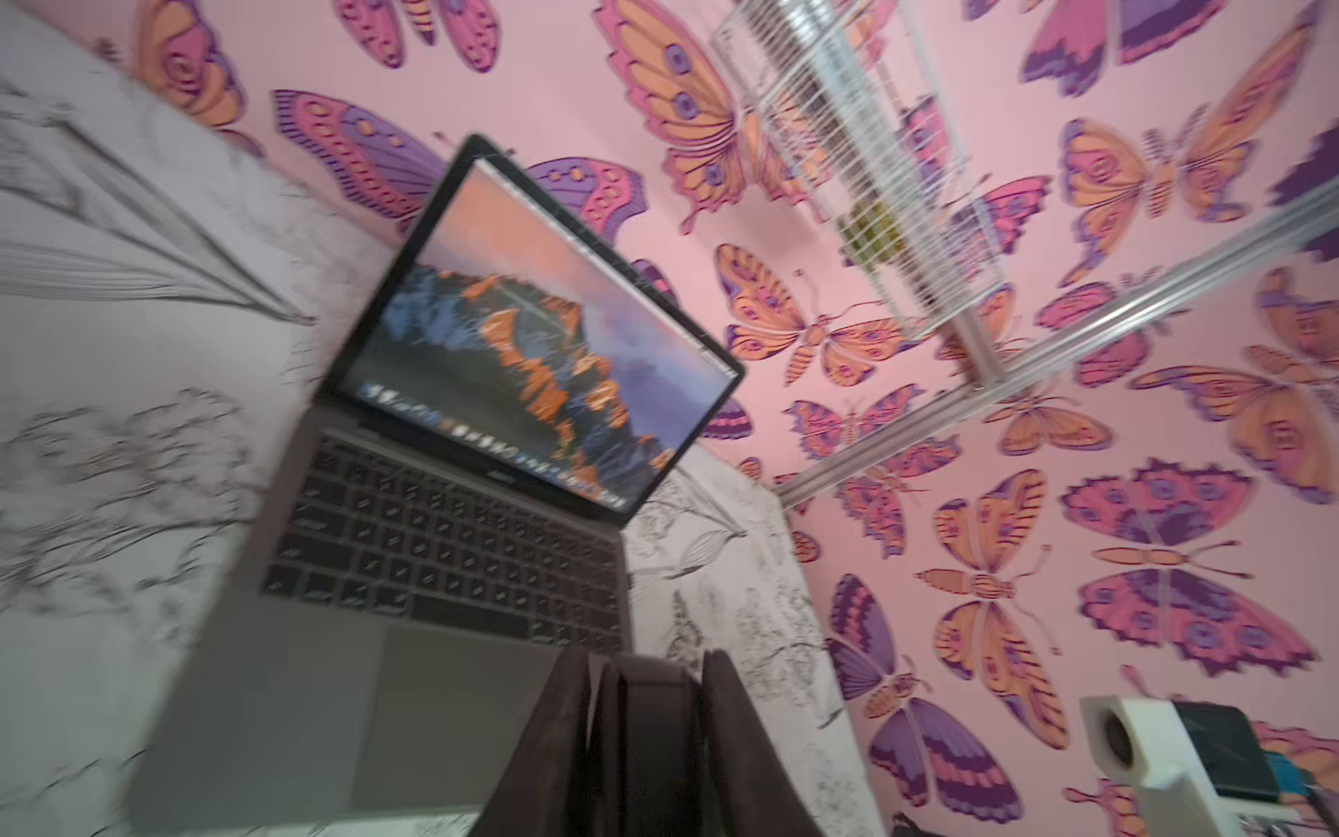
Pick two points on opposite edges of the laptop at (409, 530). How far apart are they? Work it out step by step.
Real size ≈ 29.8 cm
Edge pixels: (278, 468), (629, 634)
Size in the image = √((629 - 278)² + (634 - 468)²) = 388 px
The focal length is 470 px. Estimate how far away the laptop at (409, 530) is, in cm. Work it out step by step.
Depth = focal length × real size / size in the image = 470 × 29.8 / 388 = 36.1 cm
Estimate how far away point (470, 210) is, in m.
0.30
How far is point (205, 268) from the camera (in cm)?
32.4
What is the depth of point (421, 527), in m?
0.34
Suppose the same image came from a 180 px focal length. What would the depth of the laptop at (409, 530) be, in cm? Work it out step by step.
Depth = focal length × real size / size in the image = 180 × 29.8 / 388 = 13.8 cm
